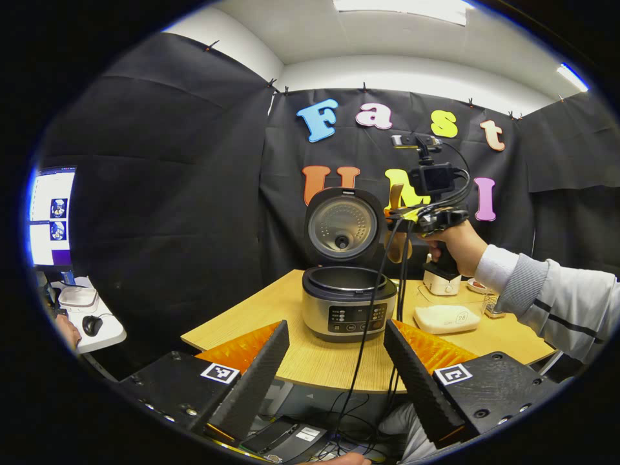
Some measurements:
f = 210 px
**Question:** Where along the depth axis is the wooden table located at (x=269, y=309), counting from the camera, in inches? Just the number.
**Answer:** 22.4

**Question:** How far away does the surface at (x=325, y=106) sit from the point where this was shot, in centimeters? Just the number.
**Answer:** 105.1

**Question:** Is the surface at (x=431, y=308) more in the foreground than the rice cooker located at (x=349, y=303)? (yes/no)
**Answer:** no

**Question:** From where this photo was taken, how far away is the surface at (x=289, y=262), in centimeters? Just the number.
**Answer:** 113.8

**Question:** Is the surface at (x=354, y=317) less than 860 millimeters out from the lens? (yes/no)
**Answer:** yes

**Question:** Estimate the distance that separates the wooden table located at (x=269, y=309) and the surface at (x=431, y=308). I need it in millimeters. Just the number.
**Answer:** 473

